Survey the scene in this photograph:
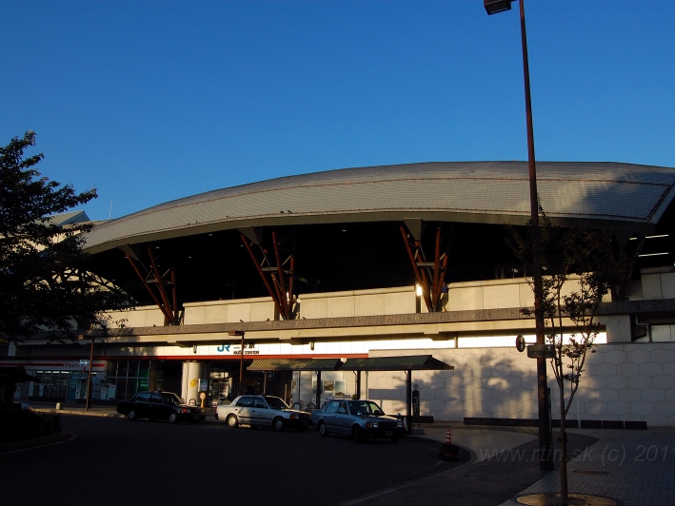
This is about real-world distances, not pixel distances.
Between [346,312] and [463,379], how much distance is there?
8906 millimetres

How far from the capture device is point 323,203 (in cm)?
3713

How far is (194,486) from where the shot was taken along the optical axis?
40.3ft

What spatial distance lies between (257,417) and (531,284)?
62.9 feet

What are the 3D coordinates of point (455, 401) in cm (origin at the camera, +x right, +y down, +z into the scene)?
(611, 771, 3241)

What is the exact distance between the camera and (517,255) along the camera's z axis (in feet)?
43.6

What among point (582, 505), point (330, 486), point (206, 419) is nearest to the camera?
point (582, 505)

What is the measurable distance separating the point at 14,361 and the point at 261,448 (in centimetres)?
4627

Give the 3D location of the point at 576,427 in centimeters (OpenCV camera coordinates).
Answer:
(1078, 788, 2821)

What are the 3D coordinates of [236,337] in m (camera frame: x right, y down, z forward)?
(-6.78, 5.66, 42.16)

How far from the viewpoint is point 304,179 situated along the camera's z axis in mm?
43575

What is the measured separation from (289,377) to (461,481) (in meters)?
30.8

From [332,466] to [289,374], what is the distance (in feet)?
89.1

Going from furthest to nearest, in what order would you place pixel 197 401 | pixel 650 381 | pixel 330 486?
pixel 197 401 > pixel 650 381 > pixel 330 486

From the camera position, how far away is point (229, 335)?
40882mm

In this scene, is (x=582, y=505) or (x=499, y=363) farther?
(x=499, y=363)

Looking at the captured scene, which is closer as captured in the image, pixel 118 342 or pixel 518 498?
pixel 518 498

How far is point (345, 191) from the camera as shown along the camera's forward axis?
38.1 m

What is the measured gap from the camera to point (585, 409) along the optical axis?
1133 inches

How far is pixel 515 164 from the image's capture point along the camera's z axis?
38.6 metres

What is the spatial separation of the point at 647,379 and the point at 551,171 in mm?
12298

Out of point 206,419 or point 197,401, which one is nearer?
point 206,419

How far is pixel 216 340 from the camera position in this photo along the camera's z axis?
43.8 m
